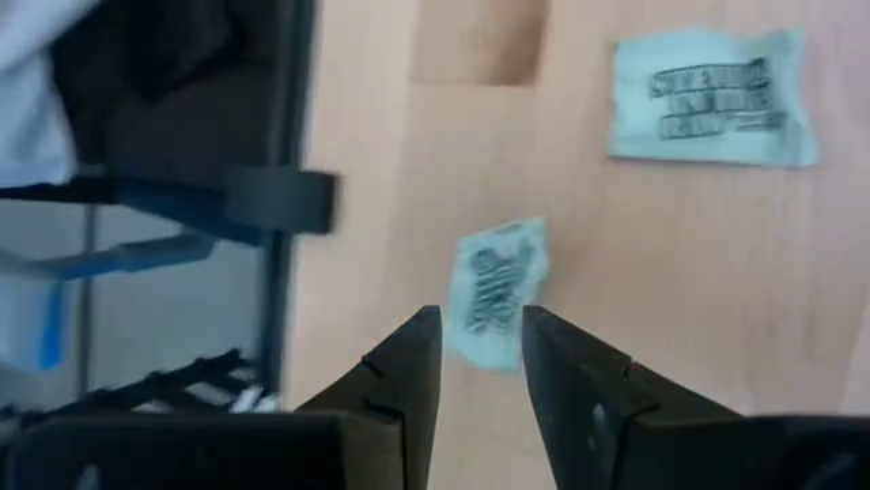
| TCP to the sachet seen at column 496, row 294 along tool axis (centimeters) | 3.7 |
